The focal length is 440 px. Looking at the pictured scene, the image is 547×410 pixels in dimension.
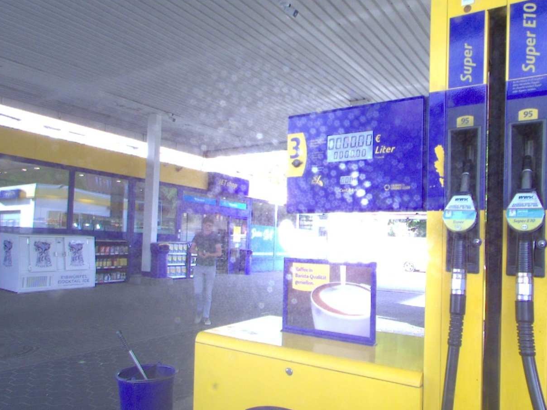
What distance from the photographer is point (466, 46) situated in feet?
4.57

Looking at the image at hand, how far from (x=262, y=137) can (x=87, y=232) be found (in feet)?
20.7

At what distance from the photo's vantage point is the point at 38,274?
9.70 metres

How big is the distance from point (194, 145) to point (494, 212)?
52.7ft

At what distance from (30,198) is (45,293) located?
682 cm

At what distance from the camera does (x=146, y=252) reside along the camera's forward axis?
1244cm

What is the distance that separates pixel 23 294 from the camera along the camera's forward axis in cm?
925

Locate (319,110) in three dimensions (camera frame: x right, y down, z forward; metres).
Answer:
(0.15, -0.29, 1.44)

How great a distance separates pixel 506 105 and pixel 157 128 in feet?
40.3

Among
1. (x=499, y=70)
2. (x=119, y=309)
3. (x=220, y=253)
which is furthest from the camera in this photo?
(x=119, y=309)

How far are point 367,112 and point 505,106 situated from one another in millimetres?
423

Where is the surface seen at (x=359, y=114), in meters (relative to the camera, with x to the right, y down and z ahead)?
(0.30, -0.30, 1.57)

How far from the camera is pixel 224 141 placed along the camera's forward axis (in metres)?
15.9

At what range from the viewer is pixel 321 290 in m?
13.1

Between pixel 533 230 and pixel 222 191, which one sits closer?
pixel 533 230

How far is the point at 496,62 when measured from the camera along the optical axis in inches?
50.6

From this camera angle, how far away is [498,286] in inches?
289

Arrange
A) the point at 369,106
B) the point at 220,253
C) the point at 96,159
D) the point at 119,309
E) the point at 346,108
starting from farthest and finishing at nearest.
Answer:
the point at 96,159, the point at 119,309, the point at 220,253, the point at 346,108, the point at 369,106

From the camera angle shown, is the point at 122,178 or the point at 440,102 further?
the point at 122,178

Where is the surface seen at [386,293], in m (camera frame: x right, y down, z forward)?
(3.46, 2.59, 13.38)

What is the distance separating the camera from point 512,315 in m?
7.19

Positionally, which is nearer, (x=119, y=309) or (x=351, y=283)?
(x=119, y=309)

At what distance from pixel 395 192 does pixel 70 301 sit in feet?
29.7
